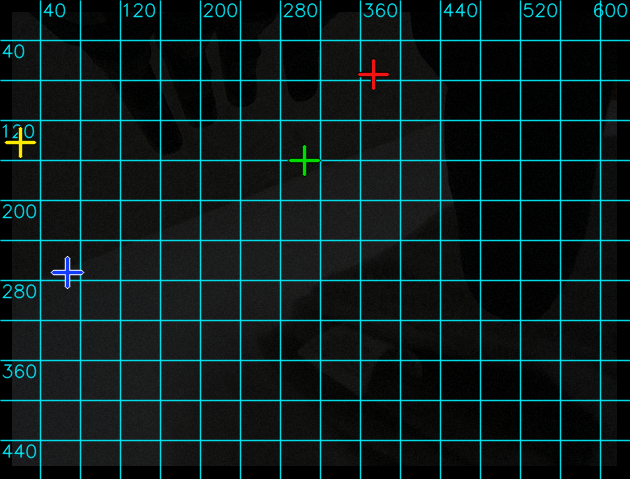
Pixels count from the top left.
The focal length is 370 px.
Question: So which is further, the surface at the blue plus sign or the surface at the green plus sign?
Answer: the surface at the green plus sign

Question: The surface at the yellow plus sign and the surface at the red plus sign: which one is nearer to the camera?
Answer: the surface at the yellow plus sign

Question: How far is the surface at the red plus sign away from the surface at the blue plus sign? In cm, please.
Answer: around 66.7 centimetres

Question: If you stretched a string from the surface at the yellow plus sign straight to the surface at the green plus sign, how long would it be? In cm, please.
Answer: around 44.9 centimetres

